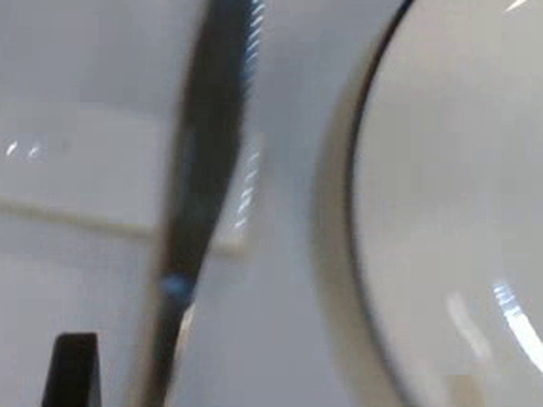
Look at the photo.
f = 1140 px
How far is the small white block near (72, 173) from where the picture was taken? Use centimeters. 29.6 cm, roughly.
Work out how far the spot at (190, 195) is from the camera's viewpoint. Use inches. 11.5 in.
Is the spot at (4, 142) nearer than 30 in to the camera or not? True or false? True.
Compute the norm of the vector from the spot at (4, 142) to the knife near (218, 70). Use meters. I'd say 0.060 m.
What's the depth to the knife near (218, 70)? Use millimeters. Approximately 303 mm.
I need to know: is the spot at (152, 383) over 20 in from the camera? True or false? False.
